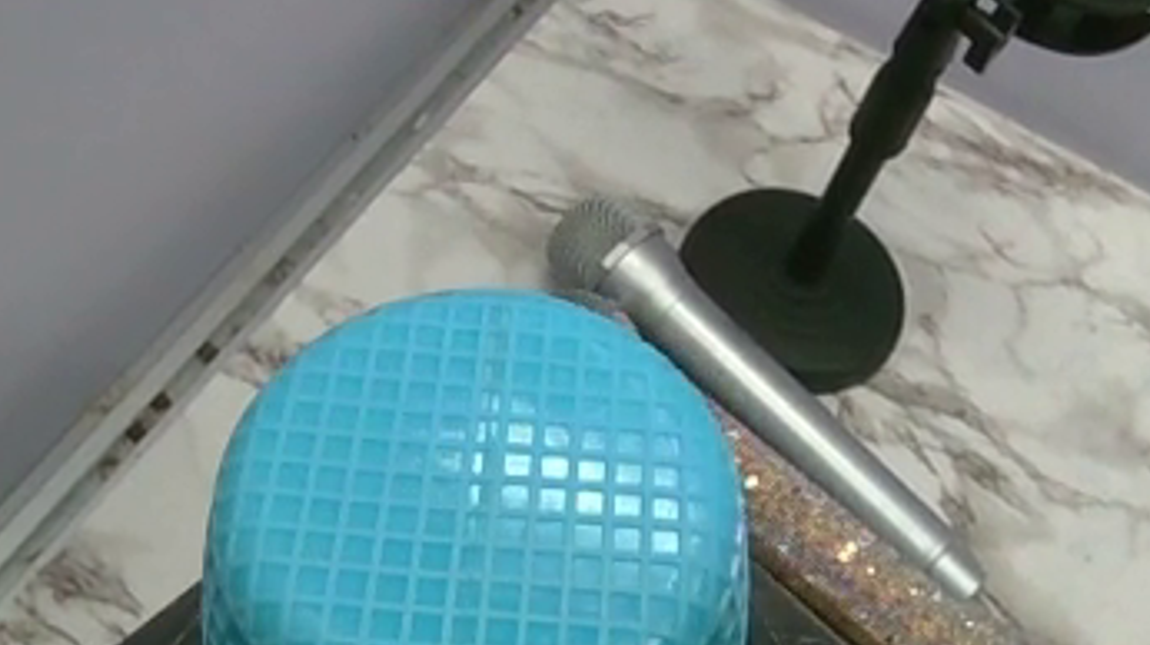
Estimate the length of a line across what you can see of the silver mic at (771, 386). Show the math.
Actual size ≈ 20.9 cm
Edges: (561, 219), (951, 530)
Size in the image = √((951 − 561)² + (530 − 219)²) = 499 px
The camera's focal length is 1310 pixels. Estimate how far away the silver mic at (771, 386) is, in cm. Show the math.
Depth = focal length × actual size / size in the image = 1310 × 20.9 / 499 = 54.9 cm
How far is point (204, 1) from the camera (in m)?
0.474
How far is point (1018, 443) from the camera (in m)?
0.600
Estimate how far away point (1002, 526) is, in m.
0.575
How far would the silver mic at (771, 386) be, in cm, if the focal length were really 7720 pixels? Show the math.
Depth = focal length × actual size / size in the image = 7720 × 20.9 / 499 = 323.3 cm
